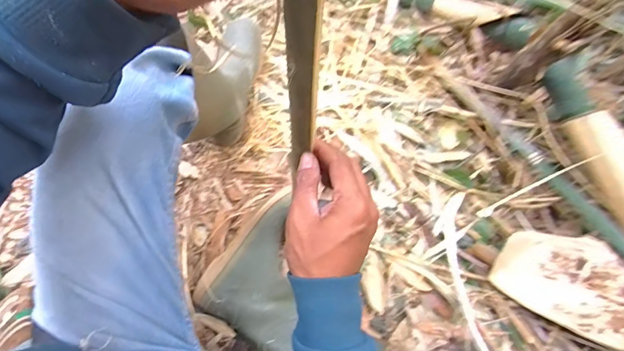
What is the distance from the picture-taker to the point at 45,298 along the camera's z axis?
359mm

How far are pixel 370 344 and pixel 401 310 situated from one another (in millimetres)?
385

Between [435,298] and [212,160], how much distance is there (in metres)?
0.475

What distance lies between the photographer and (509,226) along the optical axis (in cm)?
84.8

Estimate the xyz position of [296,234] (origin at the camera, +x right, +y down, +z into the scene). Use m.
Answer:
(-0.013, 0.047, 0.302)

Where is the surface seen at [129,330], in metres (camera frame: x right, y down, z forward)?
(-0.197, 0.167, 0.385)

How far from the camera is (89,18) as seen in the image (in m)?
0.182

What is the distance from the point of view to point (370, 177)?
29.68 inches

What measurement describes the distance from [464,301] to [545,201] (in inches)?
12.57

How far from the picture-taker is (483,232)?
2.546 ft

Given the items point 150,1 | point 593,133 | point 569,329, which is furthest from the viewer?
point 593,133

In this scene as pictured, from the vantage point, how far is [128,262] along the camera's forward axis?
35.9cm

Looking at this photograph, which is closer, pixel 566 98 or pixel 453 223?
pixel 453 223

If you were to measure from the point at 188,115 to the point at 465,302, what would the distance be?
52.6 cm

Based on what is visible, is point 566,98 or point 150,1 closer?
point 150,1

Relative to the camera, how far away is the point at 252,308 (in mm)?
580

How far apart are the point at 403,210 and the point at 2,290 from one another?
0.698 m

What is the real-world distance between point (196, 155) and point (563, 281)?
2.307ft

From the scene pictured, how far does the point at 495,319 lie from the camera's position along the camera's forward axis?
26.63 inches

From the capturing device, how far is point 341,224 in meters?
0.294

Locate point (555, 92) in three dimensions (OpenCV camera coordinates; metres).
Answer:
(0.507, -0.171, 0.875)

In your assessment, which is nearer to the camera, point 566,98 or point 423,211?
point 423,211

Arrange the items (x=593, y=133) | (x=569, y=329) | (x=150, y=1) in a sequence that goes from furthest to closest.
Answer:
(x=593, y=133)
(x=569, y=329)
(x=150, y=1)
